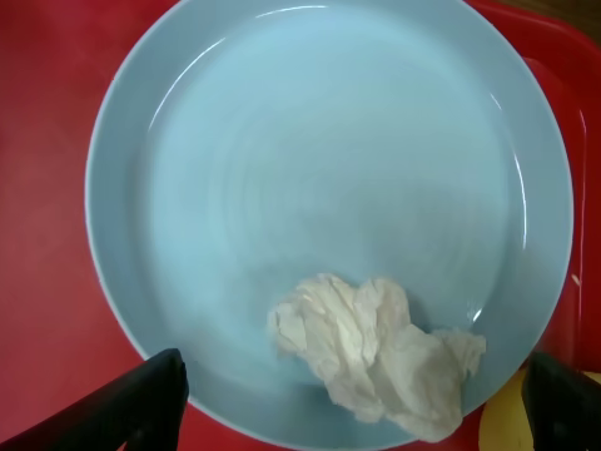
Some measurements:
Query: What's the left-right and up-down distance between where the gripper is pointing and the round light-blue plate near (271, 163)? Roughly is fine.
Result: 3 centimeters to the left / 2 centimeters up
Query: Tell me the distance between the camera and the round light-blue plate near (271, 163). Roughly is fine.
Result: 16 centimeters
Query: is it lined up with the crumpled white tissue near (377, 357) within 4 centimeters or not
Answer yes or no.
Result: yes
